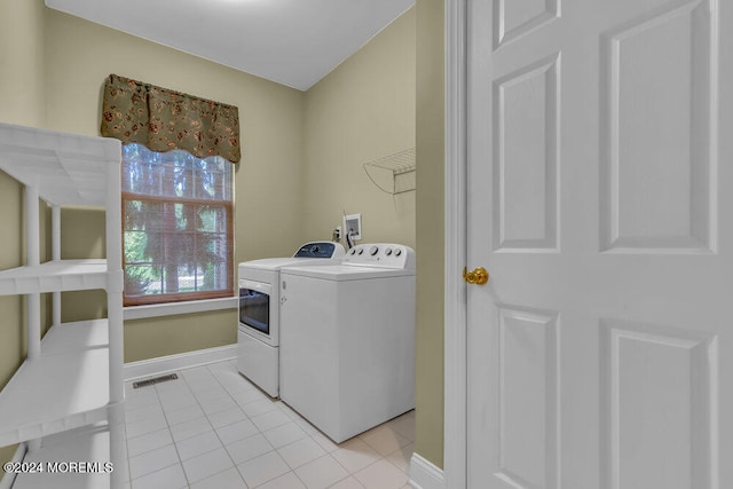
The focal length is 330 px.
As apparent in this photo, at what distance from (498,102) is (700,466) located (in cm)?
113

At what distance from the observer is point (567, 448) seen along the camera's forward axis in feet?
3.14

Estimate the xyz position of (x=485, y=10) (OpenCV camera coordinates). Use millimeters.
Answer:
(429, -845, 1189)

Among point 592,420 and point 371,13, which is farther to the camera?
point 371,13

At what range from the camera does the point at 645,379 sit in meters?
0.82

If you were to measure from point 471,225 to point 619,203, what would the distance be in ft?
1.53

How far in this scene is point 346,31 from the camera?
2607 mm

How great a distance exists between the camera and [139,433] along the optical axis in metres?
1.86

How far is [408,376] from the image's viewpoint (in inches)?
82.5

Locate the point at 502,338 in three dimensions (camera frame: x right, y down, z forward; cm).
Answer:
(47, 33, 114)

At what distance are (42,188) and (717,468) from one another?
2.73 meters

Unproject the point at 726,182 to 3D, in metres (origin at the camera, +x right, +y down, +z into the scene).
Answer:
(0.78, -0.13, 0.72)

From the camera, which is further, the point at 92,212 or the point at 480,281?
the point at 92,212

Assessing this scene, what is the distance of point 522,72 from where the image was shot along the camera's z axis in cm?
108

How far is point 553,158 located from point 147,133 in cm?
294

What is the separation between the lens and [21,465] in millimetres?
1344

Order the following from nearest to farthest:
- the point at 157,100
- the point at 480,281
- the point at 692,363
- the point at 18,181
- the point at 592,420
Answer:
the point at 692,363 → the point at 592,420 → the point at 480,281 → the point at 18,181 → the point at 157,100

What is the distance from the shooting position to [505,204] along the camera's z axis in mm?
1136

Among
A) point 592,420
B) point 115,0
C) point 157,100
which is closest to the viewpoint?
point 592,420

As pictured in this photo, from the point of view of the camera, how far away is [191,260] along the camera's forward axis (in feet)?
9.64

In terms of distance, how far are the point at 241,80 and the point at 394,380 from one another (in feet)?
9.90

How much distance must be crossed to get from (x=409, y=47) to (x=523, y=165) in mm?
1771

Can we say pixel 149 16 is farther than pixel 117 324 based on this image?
Yes
